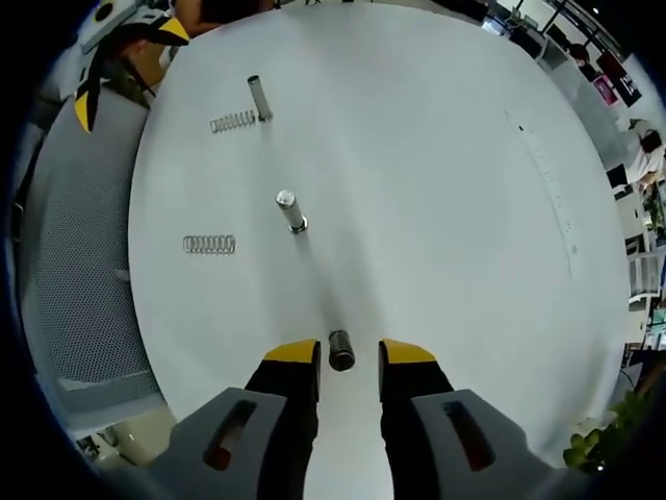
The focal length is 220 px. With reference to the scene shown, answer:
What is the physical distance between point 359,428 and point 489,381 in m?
0.148

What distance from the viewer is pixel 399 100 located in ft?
0.717

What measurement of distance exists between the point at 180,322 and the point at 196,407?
9.7cm

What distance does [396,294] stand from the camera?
0.588 feet

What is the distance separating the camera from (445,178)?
20.2cm

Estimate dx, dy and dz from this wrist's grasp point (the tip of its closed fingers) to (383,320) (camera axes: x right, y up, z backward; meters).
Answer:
(0.032, 0.001, -0.049)

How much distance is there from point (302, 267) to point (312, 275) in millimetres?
11

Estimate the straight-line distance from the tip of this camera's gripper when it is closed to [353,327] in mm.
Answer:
48

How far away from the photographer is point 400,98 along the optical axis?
22.0 centimetres

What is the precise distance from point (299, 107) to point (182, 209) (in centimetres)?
16.7

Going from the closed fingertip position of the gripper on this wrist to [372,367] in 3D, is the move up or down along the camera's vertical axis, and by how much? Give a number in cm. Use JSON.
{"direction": "down", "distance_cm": 4.1}

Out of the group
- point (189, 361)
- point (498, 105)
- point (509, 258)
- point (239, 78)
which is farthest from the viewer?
point (498, 105)

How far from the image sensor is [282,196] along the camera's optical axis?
0.423ft

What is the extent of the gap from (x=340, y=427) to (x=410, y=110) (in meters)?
0.344

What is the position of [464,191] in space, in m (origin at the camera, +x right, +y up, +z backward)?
(0.131, 0.059, -0.201)

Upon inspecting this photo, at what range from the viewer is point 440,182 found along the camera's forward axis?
20.1 cm

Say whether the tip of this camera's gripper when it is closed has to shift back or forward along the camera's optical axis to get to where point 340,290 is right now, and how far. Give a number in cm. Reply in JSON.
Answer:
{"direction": "forward", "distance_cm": 5.2}

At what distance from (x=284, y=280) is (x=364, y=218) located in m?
0.086

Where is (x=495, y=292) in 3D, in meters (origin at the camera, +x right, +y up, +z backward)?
(0.161, -0.047, -0.184)

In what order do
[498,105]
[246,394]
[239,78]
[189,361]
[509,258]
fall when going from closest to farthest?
[246,394] → [189,361] → [509,258] → [239,78] → [498,105]

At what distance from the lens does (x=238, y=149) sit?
0.642ft

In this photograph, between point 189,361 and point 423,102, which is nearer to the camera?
point 189,361

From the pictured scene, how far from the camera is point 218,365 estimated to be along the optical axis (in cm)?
15.8

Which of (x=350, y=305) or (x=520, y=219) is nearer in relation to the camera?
(x=350, y=305)

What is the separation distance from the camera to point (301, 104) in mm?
210

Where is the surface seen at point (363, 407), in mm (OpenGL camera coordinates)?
(21, -144, -159)

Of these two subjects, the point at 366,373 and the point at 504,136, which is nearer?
the point at 366,373
